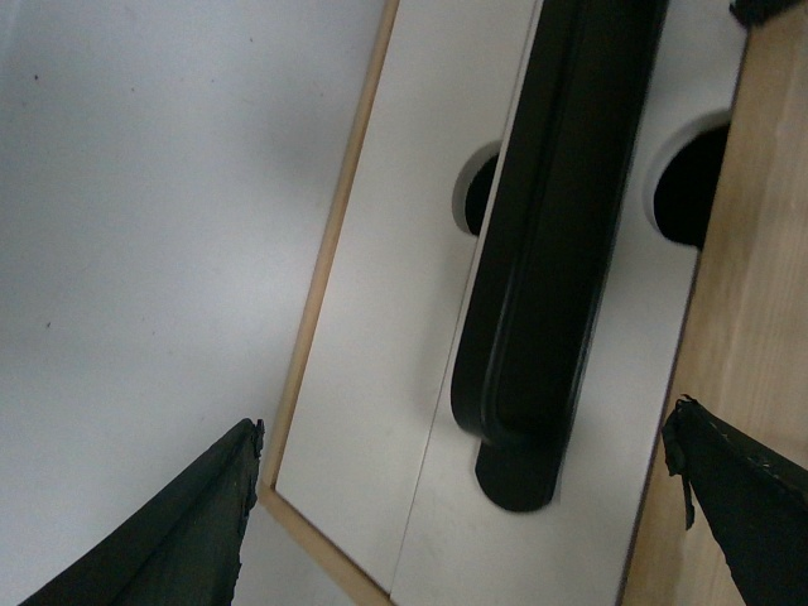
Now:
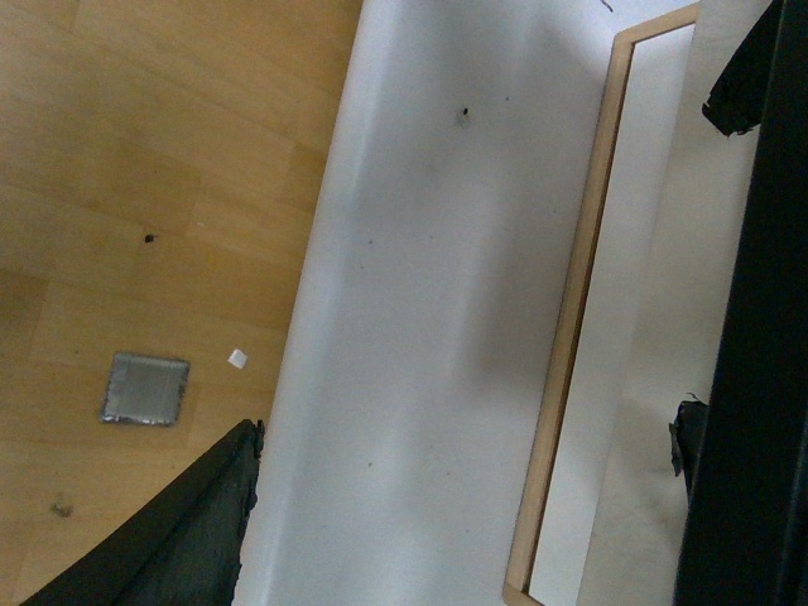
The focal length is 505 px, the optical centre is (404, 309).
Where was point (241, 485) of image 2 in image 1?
on the gripper
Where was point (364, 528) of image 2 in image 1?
[38, 395]
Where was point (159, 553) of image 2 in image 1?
on the gripper
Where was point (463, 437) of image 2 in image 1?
[180, 314]
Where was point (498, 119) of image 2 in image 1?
out of view
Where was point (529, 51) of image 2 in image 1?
out of view
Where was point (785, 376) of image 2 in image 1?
on the gripper
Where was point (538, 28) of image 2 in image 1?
out of view
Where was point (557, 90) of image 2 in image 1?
out of view
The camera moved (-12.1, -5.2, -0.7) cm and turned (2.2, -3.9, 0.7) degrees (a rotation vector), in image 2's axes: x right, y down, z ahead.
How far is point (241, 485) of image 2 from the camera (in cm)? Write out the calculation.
Match in image 1: it moves with the camera, so can't triangulate
Depth ≈ 9.0 cm
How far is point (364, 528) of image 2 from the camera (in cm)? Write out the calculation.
Match in image 1: (38, 395)
Lens distortion: small
Without the rotation = (38, 395) rotated by (-2.2, 3.9, -0.7) degrees = (87, 415)
Shift in x = 87 - 364 = -277 px
Pixels from centre = 87 - 404 = -317 px
Depth = (focal length · move right - pixels from centre · move ahead) / shift = (505 · (-12.1) - (-317) · (-0.7)) / (-277) = (-6110.5 - 221.9) / (-277) = -6332.4 / (-277) = 22.9 cm
